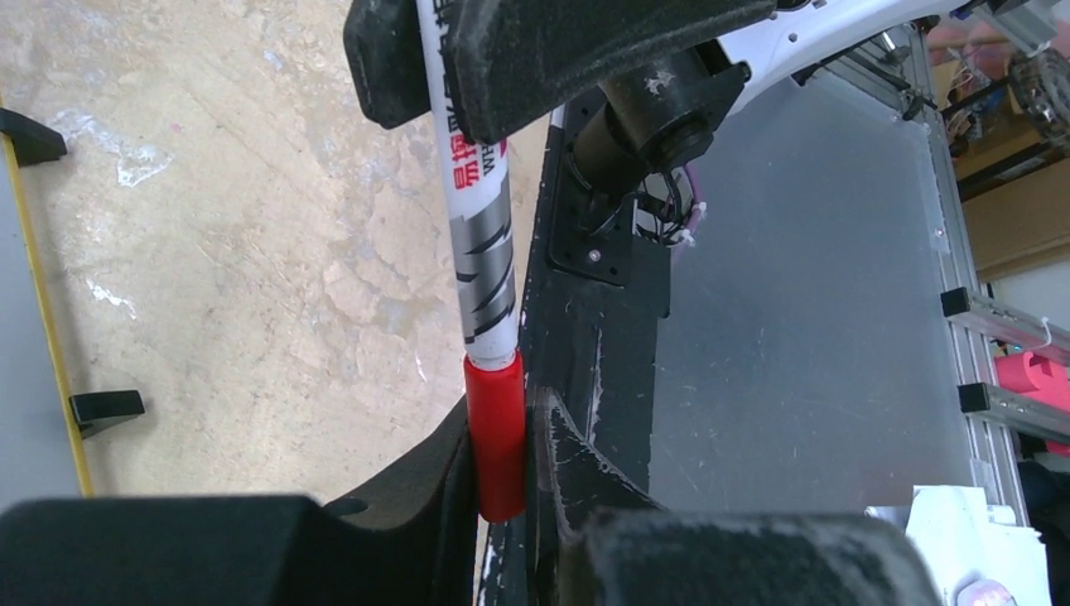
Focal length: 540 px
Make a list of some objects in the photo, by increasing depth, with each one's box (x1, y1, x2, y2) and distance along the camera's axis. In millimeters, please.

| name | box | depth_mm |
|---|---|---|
| white paper | [906, 486, 1051, 606] | 478 |
| pink plastic object | [996, 351, 1070, 457] | 620 |
| cardboard box | [964, 159, 1070, 282] | 1986 |

